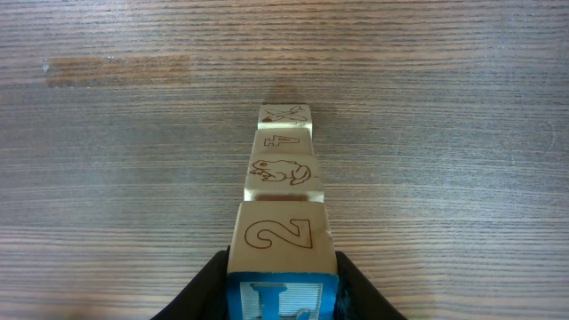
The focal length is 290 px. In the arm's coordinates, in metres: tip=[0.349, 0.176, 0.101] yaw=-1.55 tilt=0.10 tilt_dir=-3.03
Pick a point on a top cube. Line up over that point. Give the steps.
Top cube: pixel (284, 301)
Spot straight below the gripper: (281, 265)
Error right in the picture ≈ 0.001 m
Error up in the picture ≈ 0.004 m
Picture right, in the arm's axes = (cos(yaw), sin(yaw)) = (cos(-1.55), sin(-1.55)) = (0.021, -1.000)
Picture up, in the arm's axes = (-sin(yaw), cos(yaw)) = (1.000, 0.021)
Move = error right × picture right + error up × picture up = 0.001 × (0.021, -1.000) + 0.004 × (1.000, 0.021) = (0.004, -0.001) m
Target = tip + move = (0.349, 0.176) + (0.004, -0.001) = (0.353, 0.175) m
Length of the move = √(0.004² + (-0.001)²) = 0.004 m
Lined up to begin with (within 0.02 m)? 0.004 < 0.02, so yes
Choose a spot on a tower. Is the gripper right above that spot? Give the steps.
Tower: pixel (284, 173)
Spot straight below the gripper: (281, 265)
Error right in the picture ≈ 0.001 m
Error up in the picture ≈ 0.016 m
Picture right, in the arm's axes = (cos(yaw), sin(yaw)) = (cos(-1.55), sin(-1.55)) = (0.021, -1.000)
Picture up, in the arm's axes = (-sin(yaw), cos(yaw)) = (1.000, 0.021)
Move = error right × picture right + error up × picture up = 0.001 × (0.021, -1.000) + 0.016 × (1.000, 0.021) = (0.016, -0.001) m
Target = tip + move = (0.349, 0.176) + (0.016, -0.001) = (0.365, 0.175) m
Length of the move = √(0.016² + (-0.001)²) = 0.016 m
Lined up (within 0.02 m)? 0.016 < 0.02, so yes
